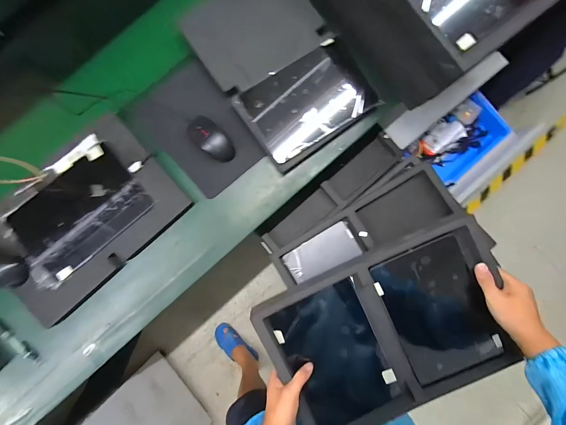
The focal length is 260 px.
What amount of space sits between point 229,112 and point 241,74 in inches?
3.15

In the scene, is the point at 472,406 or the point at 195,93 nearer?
the point at 195,93

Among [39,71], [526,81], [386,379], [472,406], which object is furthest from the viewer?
[472,406]

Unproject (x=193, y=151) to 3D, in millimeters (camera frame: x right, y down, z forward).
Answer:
(-188, -128, 553)

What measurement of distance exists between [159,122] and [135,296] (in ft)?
1.230

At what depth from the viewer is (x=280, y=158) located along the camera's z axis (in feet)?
1.782

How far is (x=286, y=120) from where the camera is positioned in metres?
0.536

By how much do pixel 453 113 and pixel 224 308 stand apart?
1197mm

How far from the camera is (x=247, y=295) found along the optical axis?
1260 mm

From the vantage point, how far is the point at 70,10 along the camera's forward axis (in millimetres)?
731

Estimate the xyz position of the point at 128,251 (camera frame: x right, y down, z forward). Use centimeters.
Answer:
(-31.7, 7.9, 53.4)

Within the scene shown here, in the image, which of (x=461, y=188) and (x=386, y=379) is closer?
(x=386, y=379)

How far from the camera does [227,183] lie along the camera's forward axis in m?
0.578

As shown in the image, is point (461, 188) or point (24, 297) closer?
point (24, 297)

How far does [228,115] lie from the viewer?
1.874ft

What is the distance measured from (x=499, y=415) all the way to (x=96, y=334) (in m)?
1.581

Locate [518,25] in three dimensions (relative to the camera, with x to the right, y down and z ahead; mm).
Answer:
(361, -287, 401)

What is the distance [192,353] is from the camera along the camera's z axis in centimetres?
121.3

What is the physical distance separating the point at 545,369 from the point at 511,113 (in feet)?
3.866

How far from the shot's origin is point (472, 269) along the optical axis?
1.542 feet

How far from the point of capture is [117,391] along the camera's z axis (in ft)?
3.004

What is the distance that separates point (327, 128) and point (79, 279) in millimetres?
588

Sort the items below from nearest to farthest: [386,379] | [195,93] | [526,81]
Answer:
[386,379], [195,93], [526,81]
